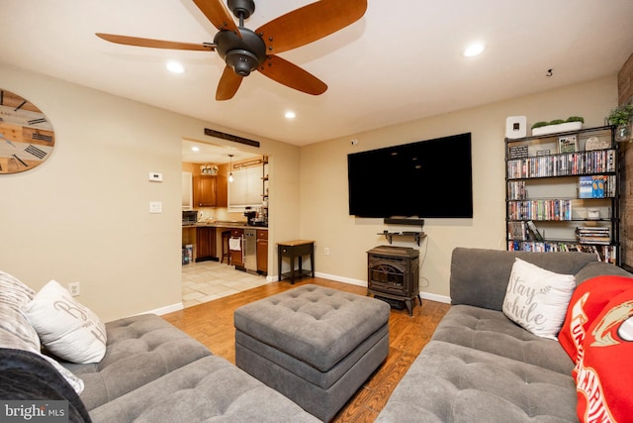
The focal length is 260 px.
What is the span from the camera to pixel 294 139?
4520mm

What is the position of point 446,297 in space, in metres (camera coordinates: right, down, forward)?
(1.69, 1.12, 3.35)

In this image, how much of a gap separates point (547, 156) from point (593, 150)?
0.32 metres

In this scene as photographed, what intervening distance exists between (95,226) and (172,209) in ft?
2.52

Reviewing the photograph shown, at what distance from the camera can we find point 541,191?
2791 millimetres

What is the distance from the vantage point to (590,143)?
8.07 feet

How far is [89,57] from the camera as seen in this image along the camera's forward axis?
2115mm

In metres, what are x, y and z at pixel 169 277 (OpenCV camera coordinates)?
(-1.81, 0.82, 3.19)

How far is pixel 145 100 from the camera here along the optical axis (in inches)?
115

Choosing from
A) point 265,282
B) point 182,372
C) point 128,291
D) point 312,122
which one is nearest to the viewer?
point 182,372

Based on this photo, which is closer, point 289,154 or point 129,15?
point 129,15

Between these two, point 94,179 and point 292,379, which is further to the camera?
point 94,179

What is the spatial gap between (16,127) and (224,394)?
2925mm

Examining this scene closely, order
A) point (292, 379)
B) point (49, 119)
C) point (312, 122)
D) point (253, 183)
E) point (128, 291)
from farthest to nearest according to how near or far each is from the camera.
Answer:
point (253, 183) > point (312, 122) > point (128, 291) > point (49, 119) > point (292, 379)

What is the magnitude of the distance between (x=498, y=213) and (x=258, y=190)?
4508 mm

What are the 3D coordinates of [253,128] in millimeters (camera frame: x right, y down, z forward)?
(-948, -1254, 3902)

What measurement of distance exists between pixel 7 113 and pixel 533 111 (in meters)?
5.03

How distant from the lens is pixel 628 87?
2.17 meters

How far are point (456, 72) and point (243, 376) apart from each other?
283cm

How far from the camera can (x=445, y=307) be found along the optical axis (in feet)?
10.4

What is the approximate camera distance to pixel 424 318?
9.44ft

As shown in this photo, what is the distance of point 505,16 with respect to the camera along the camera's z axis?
169 cm
